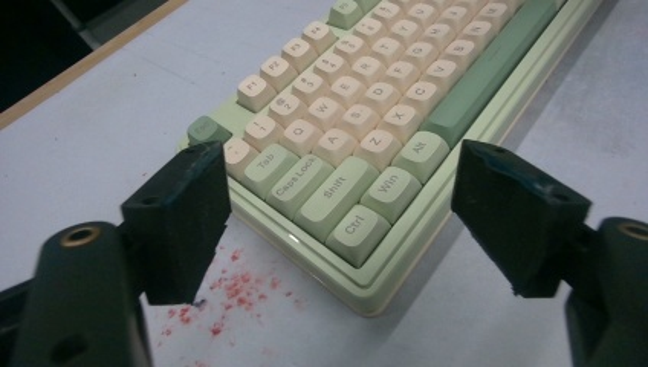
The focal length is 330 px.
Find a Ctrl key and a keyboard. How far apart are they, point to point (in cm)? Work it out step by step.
Ctrl key: at (356, 236), depth ≈ 13.0 cm
Keyboard: at (405, 75), depth ≈ 17.5 cm
Offset in the image plane ≈ 8.3 cm
Depth offset = 17.5 - 13.0 = 4.5 cm
Straight-line distance = √(offset in the image plane² + depth offset²) = √(8.3² + 4.5²) = 9.4 cm
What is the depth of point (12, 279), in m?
0.201
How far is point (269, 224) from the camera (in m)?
0.150
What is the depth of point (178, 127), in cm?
25.1
